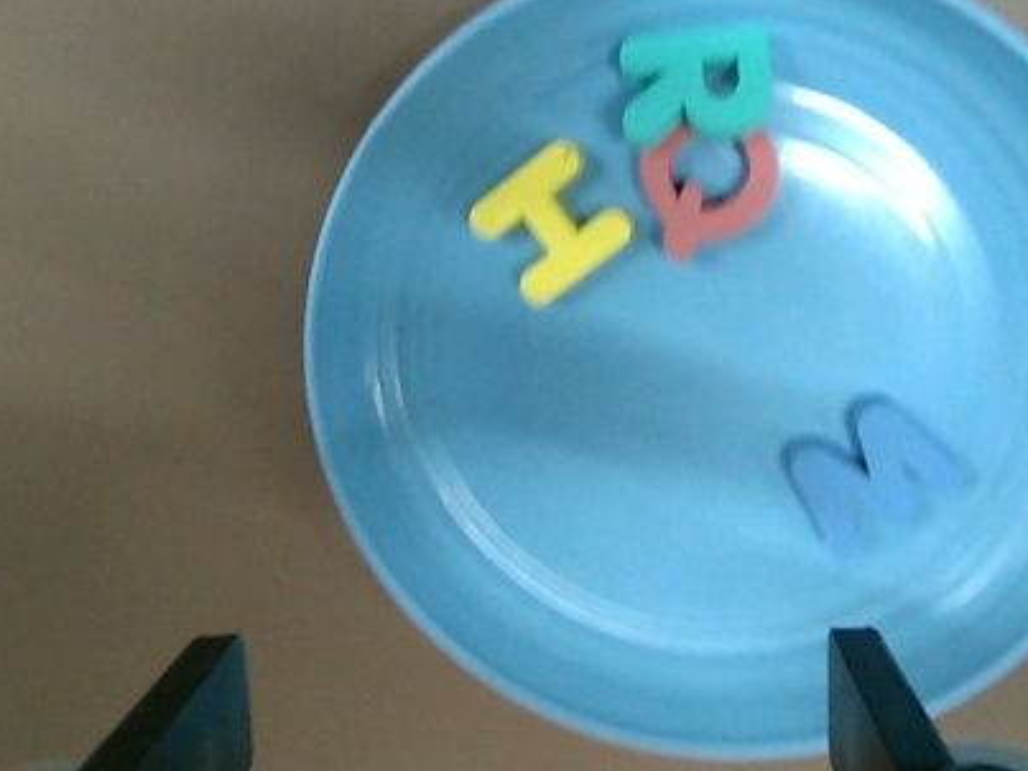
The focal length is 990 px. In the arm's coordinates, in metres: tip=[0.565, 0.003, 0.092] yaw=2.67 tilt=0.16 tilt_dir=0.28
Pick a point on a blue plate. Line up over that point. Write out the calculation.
Blue plate: at (567, 486)
Spot straight below the gripper: (598, 447)
Gap right in the image ≈ -0.008 m
Gap up in the image ≈ -0.011 m
Image right, in the arm's axes = (cos(yaw), sin(yaw)) = (cos(2.67), sin(2.67)) = (-0.891, 0.454)
Image up, in the arm's axes = (-sin(yaw), cos(yaw)) = (-0.454, -0.891)
Move = gap right × image right + gap up × image up = -0.008 × (-0.891, 0.454) + (-0.011) × (-0.454, -0.891) = (0.012, 0.006) m
New position = tip + move = (0.565, 0.003) + (0.012, 0.006) = (0.577, 0.009) m
Length of the move = √(0.012² + 0.006²) = 0.013 m
Lined up before moving (within 0.02 m)? 0.013 < 0.02, so yes
